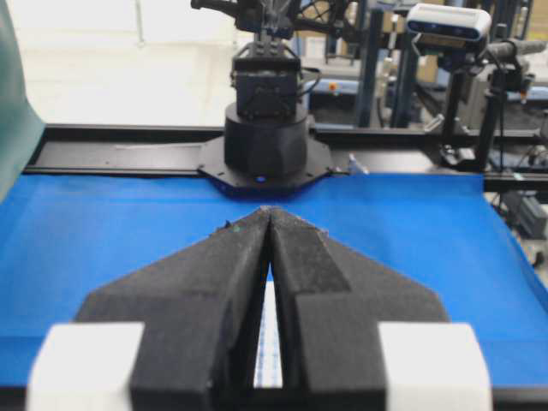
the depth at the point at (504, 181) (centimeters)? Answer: ~74.4 centimeters.
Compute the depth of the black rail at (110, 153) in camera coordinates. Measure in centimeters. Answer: ~80.6 centimeters.
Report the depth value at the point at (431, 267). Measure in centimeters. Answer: ~11.6 centimeters.
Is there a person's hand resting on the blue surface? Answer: No, there is no hand resting on the blue surface.
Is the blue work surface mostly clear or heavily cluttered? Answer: Mostly clear
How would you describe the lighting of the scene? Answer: Bright indoor lighting
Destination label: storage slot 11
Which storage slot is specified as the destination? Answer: Slot 11
